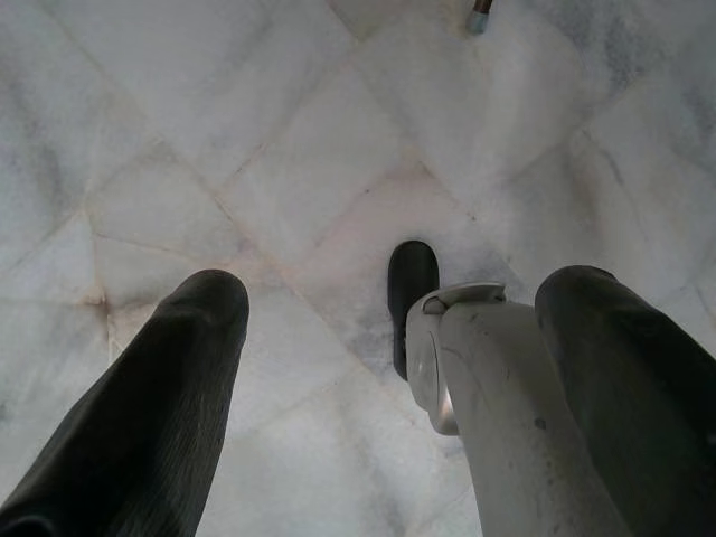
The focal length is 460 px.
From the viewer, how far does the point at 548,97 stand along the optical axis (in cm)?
61.4

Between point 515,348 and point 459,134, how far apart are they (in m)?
0.498

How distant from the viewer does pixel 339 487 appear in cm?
63.0

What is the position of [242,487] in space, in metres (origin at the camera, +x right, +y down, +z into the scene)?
(-0.166, 0.313, 0.632)

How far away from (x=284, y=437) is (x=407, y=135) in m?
0.449

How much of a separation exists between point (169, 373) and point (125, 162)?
624 mm

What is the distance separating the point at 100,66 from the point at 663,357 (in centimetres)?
70.5

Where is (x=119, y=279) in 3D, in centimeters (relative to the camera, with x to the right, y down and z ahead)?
(-33.1, 2.1, 61.9)

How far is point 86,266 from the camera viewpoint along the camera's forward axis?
0.618m

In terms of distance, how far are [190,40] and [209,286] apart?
2.017ft

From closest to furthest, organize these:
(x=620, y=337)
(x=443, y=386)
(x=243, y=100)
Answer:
(x=620, y=337) → (x=443, y=386) → (x=243, y=100)

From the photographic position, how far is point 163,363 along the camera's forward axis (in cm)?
6.6

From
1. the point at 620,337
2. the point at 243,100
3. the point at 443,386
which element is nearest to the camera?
the point at 620,337

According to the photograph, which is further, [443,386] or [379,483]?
[379,483]

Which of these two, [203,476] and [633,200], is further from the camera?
[633,200]

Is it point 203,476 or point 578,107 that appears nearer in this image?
point 203,476

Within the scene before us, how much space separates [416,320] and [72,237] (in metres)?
0.514

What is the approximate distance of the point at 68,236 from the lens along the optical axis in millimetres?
606

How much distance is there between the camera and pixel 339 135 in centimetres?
60.9

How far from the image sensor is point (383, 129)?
0.610 metres

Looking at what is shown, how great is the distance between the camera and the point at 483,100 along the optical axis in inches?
24.07

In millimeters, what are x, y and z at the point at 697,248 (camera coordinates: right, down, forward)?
(474, -21, 632)

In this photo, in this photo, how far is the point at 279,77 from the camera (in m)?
0.600
